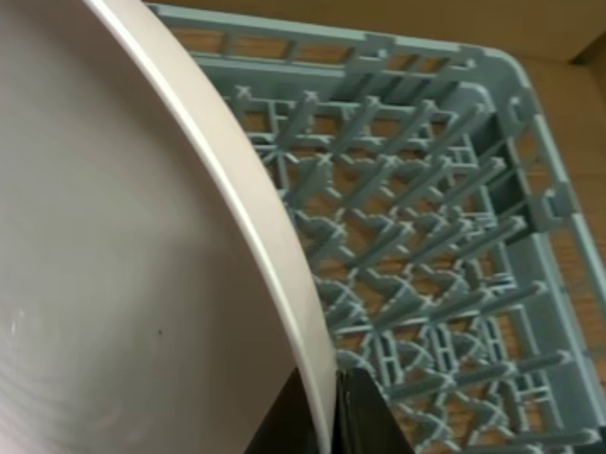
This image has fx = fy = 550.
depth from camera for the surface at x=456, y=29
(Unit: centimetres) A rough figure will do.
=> 59cm.
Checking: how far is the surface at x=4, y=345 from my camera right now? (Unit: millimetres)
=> 163mm.
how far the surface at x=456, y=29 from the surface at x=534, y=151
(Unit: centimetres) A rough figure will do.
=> 19cm.
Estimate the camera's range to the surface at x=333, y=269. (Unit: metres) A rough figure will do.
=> 0.44m.
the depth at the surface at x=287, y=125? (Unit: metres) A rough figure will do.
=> 0.43m.
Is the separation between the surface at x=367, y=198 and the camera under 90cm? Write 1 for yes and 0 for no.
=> 1
